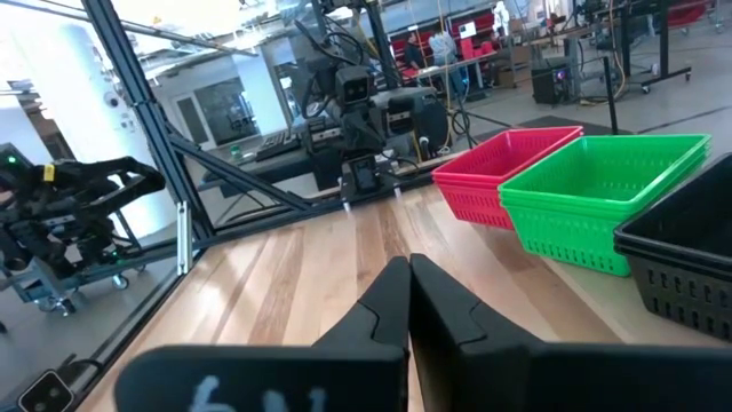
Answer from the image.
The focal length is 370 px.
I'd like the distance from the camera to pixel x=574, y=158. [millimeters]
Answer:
The camera is 445 mm from pixel x=574, y=158.
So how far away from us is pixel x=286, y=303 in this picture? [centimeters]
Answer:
About 46.5 cm.
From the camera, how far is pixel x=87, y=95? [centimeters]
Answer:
307.2 cm from the camera.
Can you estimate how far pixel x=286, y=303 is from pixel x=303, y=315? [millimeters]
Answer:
It comes to 44 mm.
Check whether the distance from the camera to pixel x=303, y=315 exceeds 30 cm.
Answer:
Yes
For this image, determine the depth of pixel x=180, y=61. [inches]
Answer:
Its depth is about 142.1 in.
